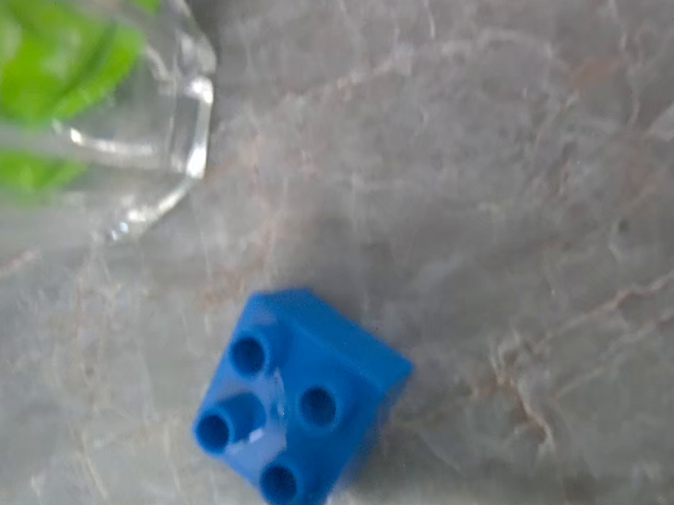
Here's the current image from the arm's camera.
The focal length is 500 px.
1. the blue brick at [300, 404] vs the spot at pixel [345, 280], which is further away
the spot at pixel [345, 280]
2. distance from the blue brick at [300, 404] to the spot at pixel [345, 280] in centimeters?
about 3.1 cm
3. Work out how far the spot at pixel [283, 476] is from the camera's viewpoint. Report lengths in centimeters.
about 9.7 cm
